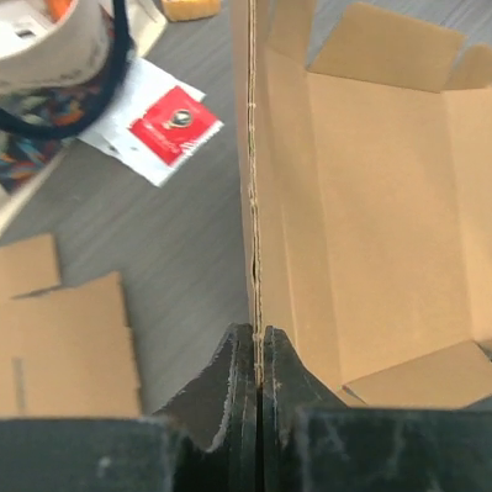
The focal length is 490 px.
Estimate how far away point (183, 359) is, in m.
0.486
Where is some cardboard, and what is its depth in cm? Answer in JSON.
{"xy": [379, 212], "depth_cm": 40.4}
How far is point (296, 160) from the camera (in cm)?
35.6
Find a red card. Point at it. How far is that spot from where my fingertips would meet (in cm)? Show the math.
Where the fingertips would meet: at (257, 333), depth ≈ 14.9 cm
Red card: at (178, 120), depth ≈ 54.9 cm
Ahead = object depth − fingertip depth = 54.9 − 14.9 = 40.0 cm
Right of the fingertips ≈ -9.9 cm
Down from the fingertips ≈ -19.2 cm
Straight-line distance = √(ahead² + right² + down²) = √(40.0² + (-9.9)² + (-19.2)²) = 45.5 cm
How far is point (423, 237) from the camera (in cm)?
42.8
